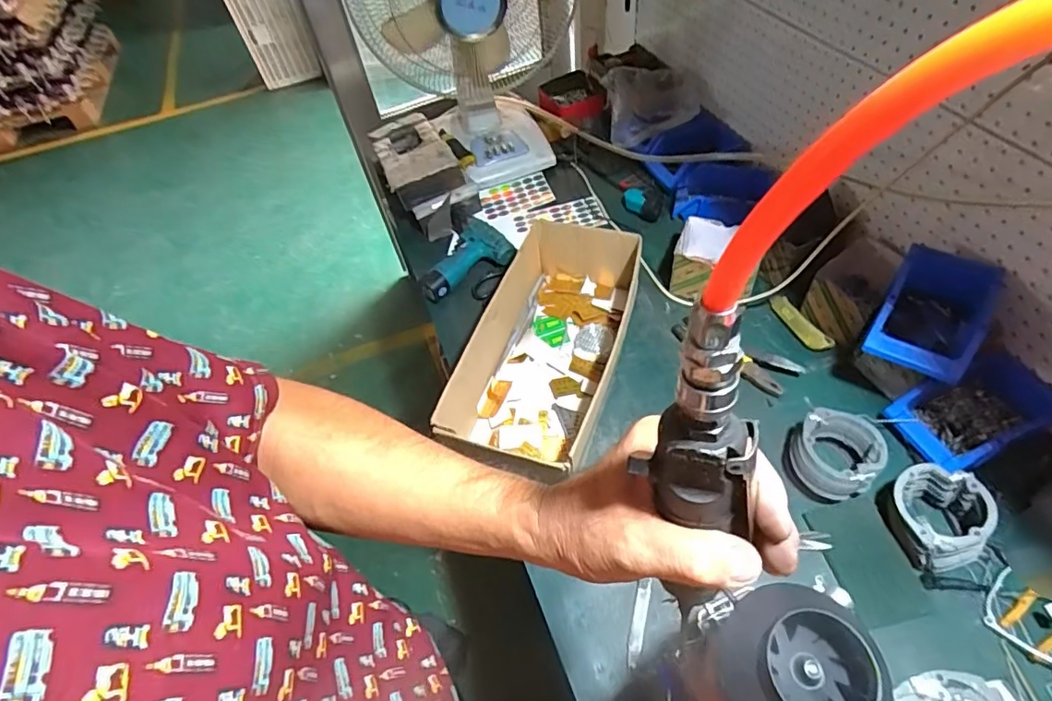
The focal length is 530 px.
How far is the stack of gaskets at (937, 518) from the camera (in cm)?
66.2
